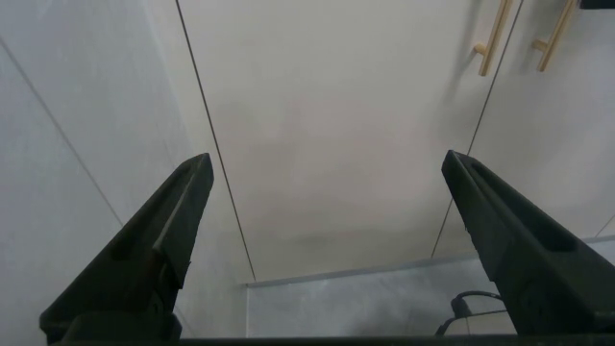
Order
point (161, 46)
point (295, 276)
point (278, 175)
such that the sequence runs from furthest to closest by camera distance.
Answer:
point (295, 276)
point (278, 175)
point (161, 46)

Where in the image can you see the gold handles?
(494,40)

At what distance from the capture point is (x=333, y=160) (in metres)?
0.49

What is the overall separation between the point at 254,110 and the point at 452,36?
26.8 cm

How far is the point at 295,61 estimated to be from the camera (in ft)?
1.26

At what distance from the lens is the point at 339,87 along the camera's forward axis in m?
0.41

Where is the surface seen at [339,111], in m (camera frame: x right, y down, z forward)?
(0.045, -0.092, 0.436)

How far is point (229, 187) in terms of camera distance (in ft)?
1.67

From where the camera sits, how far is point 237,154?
0.47 meters

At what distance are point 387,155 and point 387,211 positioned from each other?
0.14 m

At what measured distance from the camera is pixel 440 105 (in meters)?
0.45

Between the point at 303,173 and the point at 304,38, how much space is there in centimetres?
20.6

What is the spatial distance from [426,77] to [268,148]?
9.48 inches

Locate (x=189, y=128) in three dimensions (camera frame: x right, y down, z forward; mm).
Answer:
(-162, -67, 428)

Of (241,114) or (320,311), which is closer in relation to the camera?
(241,114)

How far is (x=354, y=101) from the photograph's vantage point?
16.90 inches

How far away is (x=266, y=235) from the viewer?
0.60 metres

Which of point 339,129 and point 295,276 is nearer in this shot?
point 339,129
